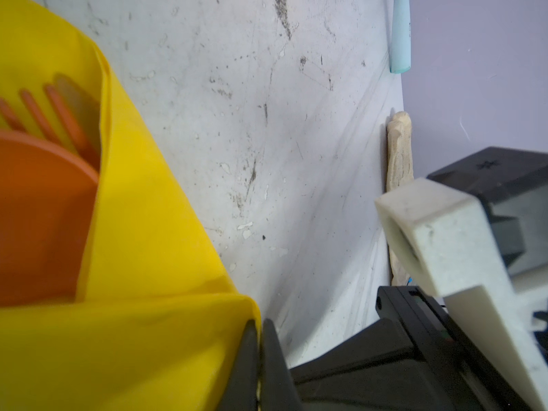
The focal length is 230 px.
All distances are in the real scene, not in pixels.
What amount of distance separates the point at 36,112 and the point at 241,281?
0.102 m

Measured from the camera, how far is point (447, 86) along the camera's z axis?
43.4 cm

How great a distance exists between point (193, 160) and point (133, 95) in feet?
0.105

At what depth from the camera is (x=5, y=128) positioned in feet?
0.179

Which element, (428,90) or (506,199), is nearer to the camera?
(506,199)

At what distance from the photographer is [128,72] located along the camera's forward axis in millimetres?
81

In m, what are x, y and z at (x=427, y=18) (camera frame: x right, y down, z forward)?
(0.265, -0.304, 0.416)

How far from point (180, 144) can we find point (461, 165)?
106mm

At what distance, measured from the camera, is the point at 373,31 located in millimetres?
298

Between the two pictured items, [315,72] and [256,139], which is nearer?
[256,139]

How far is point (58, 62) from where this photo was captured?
0.061 m

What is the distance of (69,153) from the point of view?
0.060 meters

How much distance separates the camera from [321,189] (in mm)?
193

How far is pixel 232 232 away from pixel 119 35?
0.088m

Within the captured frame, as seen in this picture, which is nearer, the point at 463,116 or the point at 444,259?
the point at 444,259

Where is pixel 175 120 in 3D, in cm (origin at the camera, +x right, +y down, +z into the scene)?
(-4.2, -3.4, 9.6)

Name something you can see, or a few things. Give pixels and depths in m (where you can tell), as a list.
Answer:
- paper napkin (150, 213)
- fork (70, 122): 0.062 m
- orange spoon (9, 221): 0.053 m

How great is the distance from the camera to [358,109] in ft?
0.845
